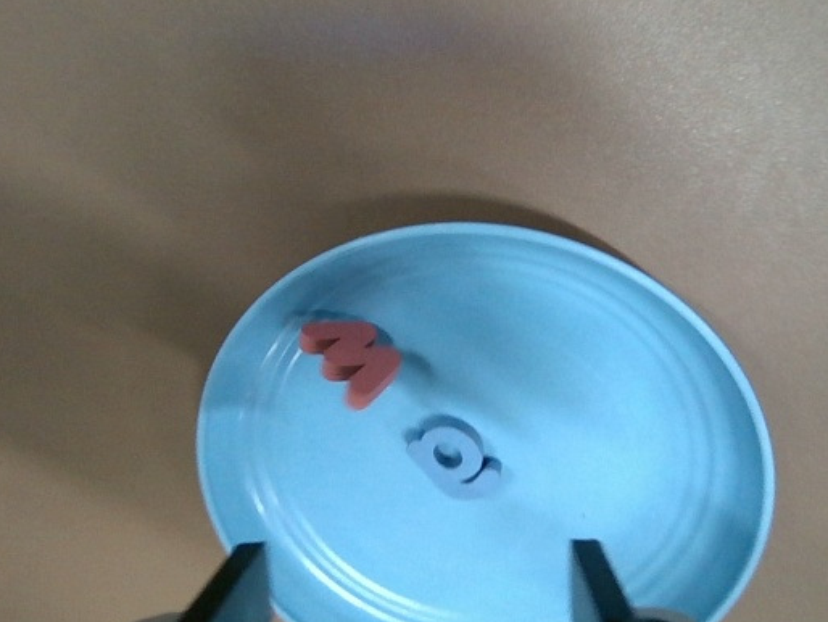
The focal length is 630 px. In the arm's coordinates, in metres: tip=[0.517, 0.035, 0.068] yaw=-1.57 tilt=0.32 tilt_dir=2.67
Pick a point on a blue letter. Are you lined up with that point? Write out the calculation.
Blue letter: pixel (453, 461)
Going straight down, the gripper lands at: (454, 435)
Offset right in the image ≈ -0.001 m
Offset up in the image ≈ -0.012 m
Image right, in the arm's axes = (cos(yaw), sin(yaw)) = (cos(-1.57), sin(-1.57)) = (0.001, -1.000)
Image up, in the arm's axes = (-sin(yaw), cos(yaw)) = (1.000, 0.001)
Move = offset right · image right + offset up · image up = -0.001 · (0.001, -1.000) + (-0.012) · (1.000, 0.001) = (-0.012, 0.001) m
New position = tip + move = (0.517, 0.035) + (-0.012, 0.001) = (0.505, 0.036) m
Length of the move = √((-0.012)² + 0.001²) = 0.012 m
Lined up (within 0.02 m)? 0.012 < 0.02, so yes
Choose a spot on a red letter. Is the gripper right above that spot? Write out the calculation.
Red letter: pixel (350, 360)
Going straight down, the gripper lands at: (454, 435)
Offset right in the image ≈ -0.034 m
Offset up in the image ≈ 0.030 m
Image right, in the arm's axes = (cos(yaw), sin(yaw)) = (cos(-1.57), sin(-1.57)) = (0.001, -1.000)
Image up, in the arm's axes = (-sin(yaw), cos(yaw)) = (1.000, 0.001)
Move = offset right · image right + offset up · image up = -0.034 · (0.001, -1.000) + 0.030 · (1.000, 0.001) = (0.030, 0.034) m
New position = tip + move = (0.517, 0.035) + (0.030, 0.034) = (0.547, 0.069) m
Length of the move = √(0.030² + 0.034²) = 0.045 m
Lined up (within 0.02 m)? 0.045 ≥ 0.02, so no
